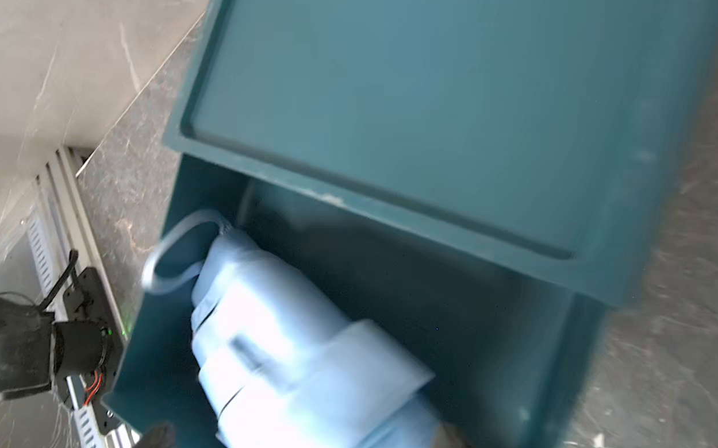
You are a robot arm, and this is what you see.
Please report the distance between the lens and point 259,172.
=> 14.6 centimeters.
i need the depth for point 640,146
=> 10.9 centimeters.
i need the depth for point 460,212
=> 12.3 centimeters.
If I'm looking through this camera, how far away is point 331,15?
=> 15.1 centimeters.
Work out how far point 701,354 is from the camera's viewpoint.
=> 28.2 centimeters.
